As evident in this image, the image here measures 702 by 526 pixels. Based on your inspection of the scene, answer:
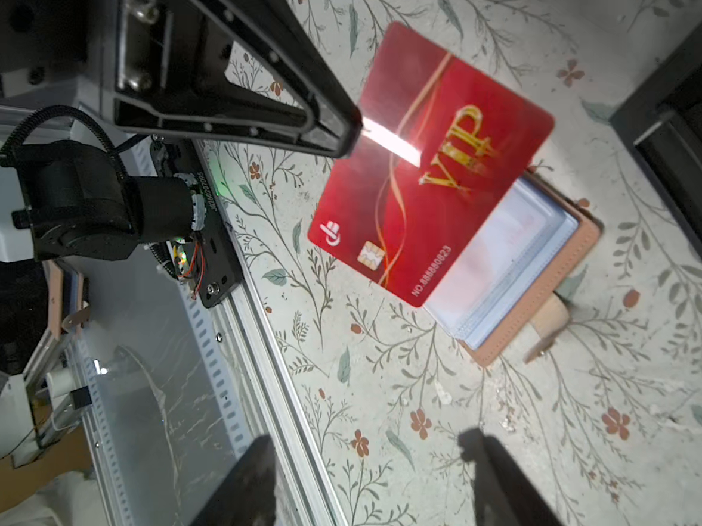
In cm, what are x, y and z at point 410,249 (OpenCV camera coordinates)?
(2.2, -0.5, 14.4)

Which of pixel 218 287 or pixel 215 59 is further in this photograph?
pixel 218 287

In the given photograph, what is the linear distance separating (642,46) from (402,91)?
146 mm

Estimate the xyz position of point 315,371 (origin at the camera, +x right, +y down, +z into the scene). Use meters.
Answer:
(-0.029, 0.086, 0.356)

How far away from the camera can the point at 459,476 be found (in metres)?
0.274

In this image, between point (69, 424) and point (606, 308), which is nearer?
point (606, 308)

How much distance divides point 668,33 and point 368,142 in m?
0.160

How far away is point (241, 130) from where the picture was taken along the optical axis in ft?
0.441

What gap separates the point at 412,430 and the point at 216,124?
241 millimetres

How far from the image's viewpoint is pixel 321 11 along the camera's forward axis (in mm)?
302

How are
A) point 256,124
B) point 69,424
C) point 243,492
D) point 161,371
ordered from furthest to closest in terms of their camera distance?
point 69,424
point 161,371
point 256,124
point 243,492

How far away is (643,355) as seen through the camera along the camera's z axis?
19.4 centimetres

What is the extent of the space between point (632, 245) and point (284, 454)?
33.8 cm

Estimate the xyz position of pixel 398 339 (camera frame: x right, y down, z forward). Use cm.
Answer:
(3.6, 5.0, 29.4)

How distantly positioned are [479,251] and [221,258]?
0.274 m

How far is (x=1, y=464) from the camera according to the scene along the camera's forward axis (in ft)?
2.905

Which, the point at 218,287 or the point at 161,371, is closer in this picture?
the point at 218,287

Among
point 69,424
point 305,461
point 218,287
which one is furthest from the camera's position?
point 69,424

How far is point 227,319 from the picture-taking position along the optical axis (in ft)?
1.427

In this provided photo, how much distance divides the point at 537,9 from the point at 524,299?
0.491ft

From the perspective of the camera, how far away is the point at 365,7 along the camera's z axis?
10.82 inches

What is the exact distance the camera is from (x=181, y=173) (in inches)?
17.28

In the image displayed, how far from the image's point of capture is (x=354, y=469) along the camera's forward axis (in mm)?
338
